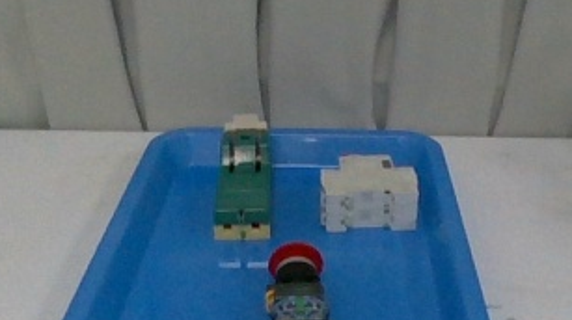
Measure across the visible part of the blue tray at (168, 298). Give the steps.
Real size ≈ 26.3 cm
Opposite edges: (93, 257), (474, 265)
Size in the image = √((474 - 93)² + (265 - 257)²) = 381 px
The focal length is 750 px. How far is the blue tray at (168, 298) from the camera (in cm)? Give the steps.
Distance = focal length · real size / size in the image = 750 · 26.3 / 381 = 51.8 cm
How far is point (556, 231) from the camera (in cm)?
61.0
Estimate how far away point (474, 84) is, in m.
0.705
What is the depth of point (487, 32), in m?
0.674
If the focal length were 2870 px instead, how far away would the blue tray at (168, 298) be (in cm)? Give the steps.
Distance = focal length · real size / size in the image = 2870 · 26.3 / 381 = 198.1 cm
